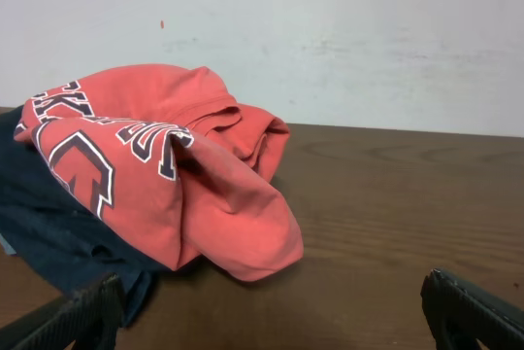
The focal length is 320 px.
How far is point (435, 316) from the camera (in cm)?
9.0
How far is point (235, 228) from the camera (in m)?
0.240
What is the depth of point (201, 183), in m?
0.226
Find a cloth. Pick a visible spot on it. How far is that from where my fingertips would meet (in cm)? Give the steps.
Where the fingertips would meet: pixel (272, 287), depth ~ 9.5 cm
Cloth: pixel (152, 146), depth ~ 19.3 cm
Ahead = object depth - fingertip depth = 19.3 - 9.5 = 9.8 cm
Right of the fingertips ~ -7.4 cm
Down from the fingertips ~ -5.2 cm
Distance = sqrt(ahead**2 + right**2 + down**2) = sqrt(9.8**2 + (-7.4)**2 + (-5.2)**2) = 13.3 cm
